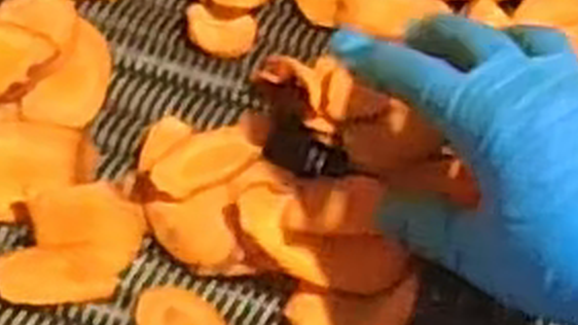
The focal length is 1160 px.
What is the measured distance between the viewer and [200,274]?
17.97 inches

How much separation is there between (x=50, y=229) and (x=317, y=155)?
111 mm

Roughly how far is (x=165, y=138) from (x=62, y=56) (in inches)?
2.40

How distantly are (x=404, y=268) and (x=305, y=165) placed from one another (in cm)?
6.8

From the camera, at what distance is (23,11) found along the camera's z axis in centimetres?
52.6

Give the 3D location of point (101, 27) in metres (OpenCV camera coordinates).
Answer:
(-0.083, -0.060, 0.524)

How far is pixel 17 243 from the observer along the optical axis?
0.472 meters

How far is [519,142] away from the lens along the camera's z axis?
37.0cm

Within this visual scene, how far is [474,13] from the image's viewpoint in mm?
507

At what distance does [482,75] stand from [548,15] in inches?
5.75

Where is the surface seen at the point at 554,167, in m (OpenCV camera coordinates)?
(0.084, 0.002, 0.363)

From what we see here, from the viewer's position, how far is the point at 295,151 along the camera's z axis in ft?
1.603

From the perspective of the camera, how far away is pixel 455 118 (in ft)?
1.273

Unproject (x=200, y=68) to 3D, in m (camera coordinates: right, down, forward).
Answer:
(-0.039, -0.042, 0.517)

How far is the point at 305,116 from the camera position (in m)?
0.493

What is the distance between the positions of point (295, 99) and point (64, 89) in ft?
0.324

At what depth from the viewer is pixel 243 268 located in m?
0.456

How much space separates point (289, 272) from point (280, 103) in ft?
0.268
